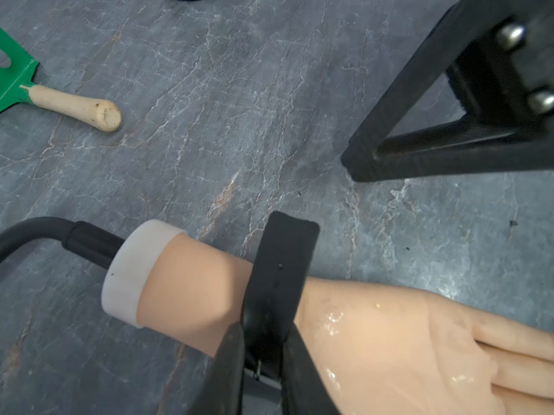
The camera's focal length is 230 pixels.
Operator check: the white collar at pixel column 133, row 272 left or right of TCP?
The white collar at pixel column 133, row 272? left.
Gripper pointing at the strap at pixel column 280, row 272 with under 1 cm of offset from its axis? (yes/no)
No.
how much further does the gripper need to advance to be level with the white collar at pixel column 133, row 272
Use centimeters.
Approximately 1.8 cm.
